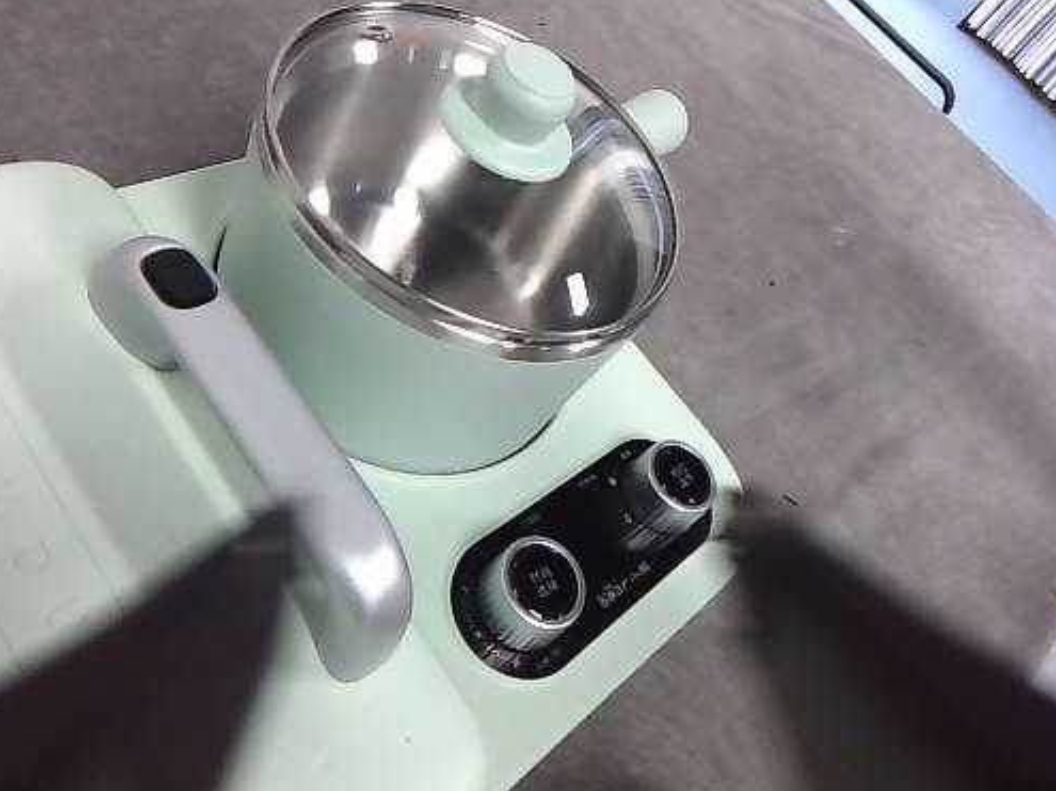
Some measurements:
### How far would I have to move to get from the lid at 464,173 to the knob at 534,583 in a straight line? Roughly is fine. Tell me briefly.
About 14 centimetres, straight-line.

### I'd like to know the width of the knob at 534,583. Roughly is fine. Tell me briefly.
It measures about 4 centimetres.

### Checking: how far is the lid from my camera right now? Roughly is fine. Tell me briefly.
Around 32 centimetres.

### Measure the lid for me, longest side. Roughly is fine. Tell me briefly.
Roughly 15 centimetres at its longest.

